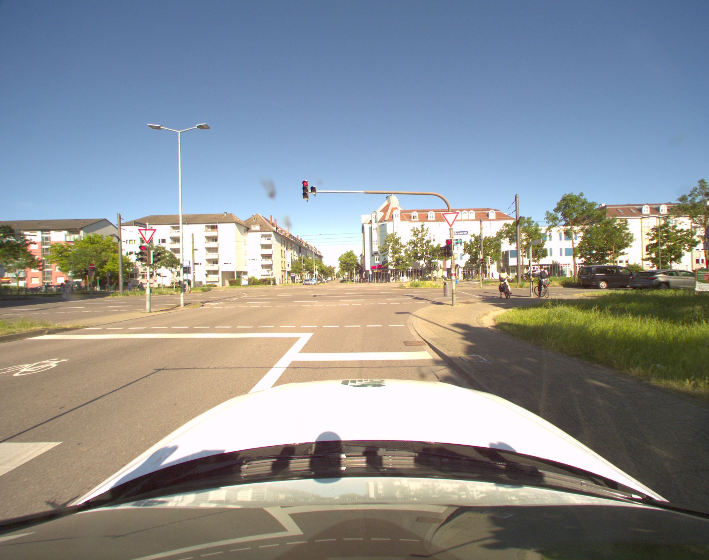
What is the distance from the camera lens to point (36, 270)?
203ft

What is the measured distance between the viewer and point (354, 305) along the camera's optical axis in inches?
553

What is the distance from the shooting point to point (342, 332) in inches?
296

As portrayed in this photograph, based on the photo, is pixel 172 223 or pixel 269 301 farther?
pixel 172 223

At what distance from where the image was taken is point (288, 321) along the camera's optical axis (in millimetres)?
9461

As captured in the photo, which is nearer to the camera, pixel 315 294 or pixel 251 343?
pixel 251 343

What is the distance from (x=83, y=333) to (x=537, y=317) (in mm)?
13122

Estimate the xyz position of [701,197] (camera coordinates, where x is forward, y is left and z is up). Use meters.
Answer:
(22.04, -28.40, 6.60)

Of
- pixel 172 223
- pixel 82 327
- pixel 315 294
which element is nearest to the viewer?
pixel 82 327

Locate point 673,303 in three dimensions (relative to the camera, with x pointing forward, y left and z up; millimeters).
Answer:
(8356, -9899, -768)

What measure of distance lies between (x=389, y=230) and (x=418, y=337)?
2191 inches

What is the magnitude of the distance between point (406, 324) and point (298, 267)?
2718 inches

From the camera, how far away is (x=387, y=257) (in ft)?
196

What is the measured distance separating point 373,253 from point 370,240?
3377 mm

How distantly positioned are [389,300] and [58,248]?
71.3m

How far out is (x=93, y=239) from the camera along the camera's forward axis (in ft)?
187

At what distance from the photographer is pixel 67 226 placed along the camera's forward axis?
204ft

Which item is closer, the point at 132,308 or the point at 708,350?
the point at 708,350

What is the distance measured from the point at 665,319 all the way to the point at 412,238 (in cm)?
5772

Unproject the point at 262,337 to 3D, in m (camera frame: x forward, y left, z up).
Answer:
(6.92, 2.53, -1.53)

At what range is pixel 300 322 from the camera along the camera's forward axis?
9223 mm

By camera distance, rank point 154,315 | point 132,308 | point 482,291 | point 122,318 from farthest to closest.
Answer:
point 482,291
point 132,308
point 154,315
point 122,318

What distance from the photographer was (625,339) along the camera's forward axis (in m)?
4.42
